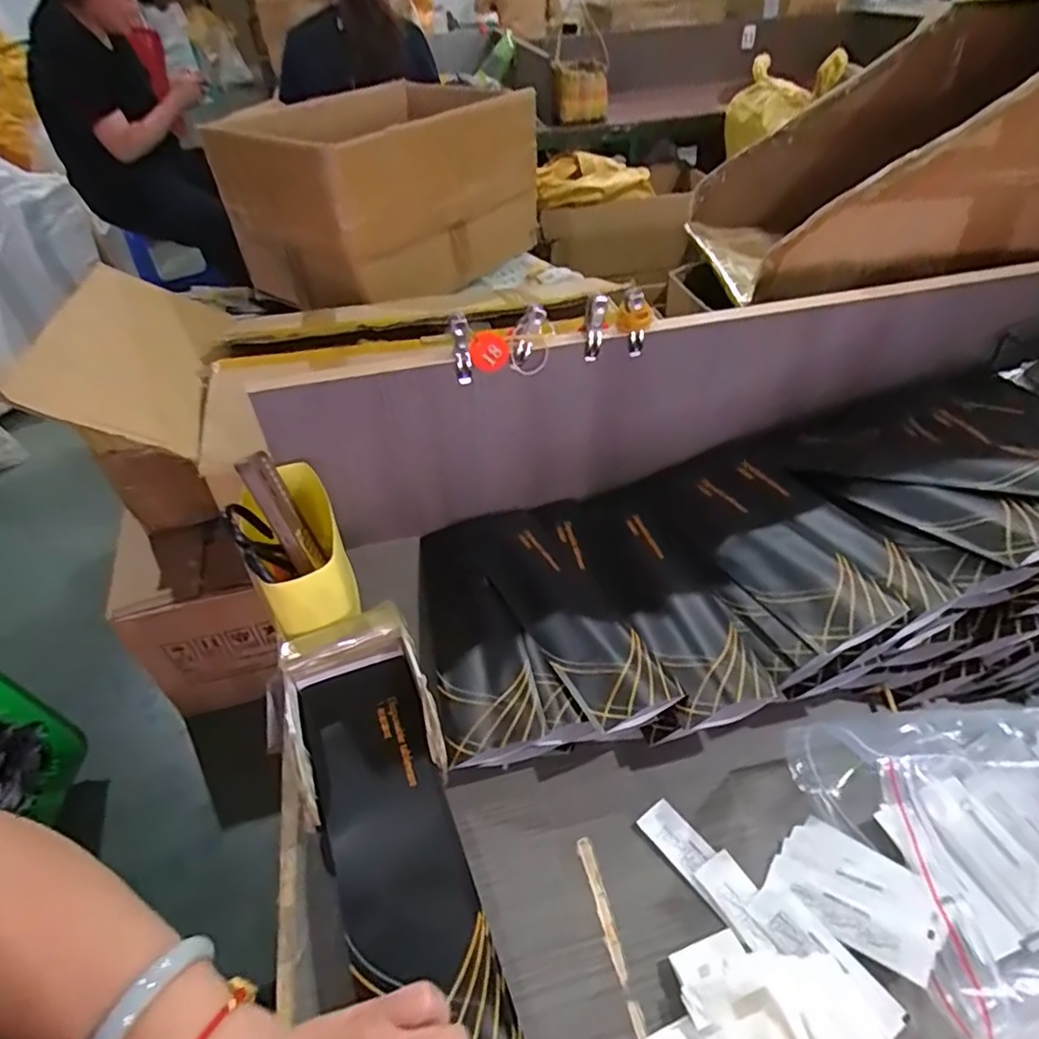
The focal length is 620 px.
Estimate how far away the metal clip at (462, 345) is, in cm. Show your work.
Endpoints: (459, 313), (468, 385)
True size ≈ 6.3 cm
Size in pixels = √((468 - 459)² + (385 - 313)²) = 73 px
Distance = focal length × true size / size in pixels = 620 × 6.3 / 73 = 53.5 cm
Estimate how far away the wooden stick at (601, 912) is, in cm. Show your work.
Endpoints: (581, 838), (627, 988)
True size ≈ 10.4 cm
Size in pixels = √((627 - 581)² + (988 - 838)²) = 157 px
Distance = focal length × true size / size in pixels = 620 × 10.4 / 157 = 41.1 cm
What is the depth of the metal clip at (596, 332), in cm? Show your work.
Endpoints: (599, 294), (589, 362)
True size ≈ 6.3 cm
Size in pixels = √((599 - 589)² + (362 - 294)²) = 69 px
Distance = focal length × true size / size in pixels = 620 × 6.3 / 69 = 56.6 cm
